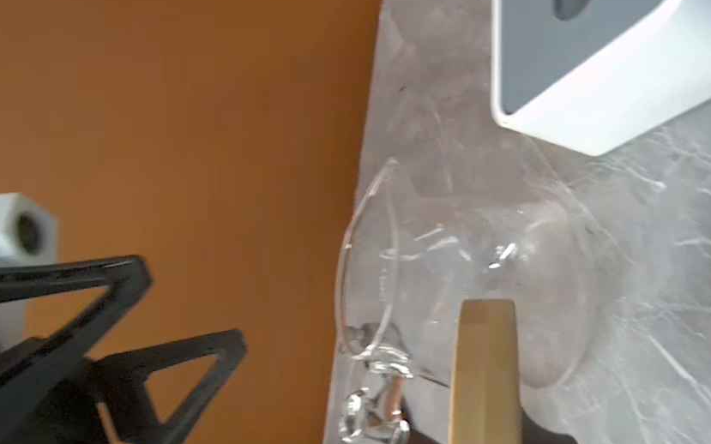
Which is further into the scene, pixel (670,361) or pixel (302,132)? pixel (302,132)
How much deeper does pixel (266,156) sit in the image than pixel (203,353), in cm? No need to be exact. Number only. 35
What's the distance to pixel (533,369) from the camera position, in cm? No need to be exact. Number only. 31
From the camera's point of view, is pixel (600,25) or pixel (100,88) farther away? pixel (100,88)
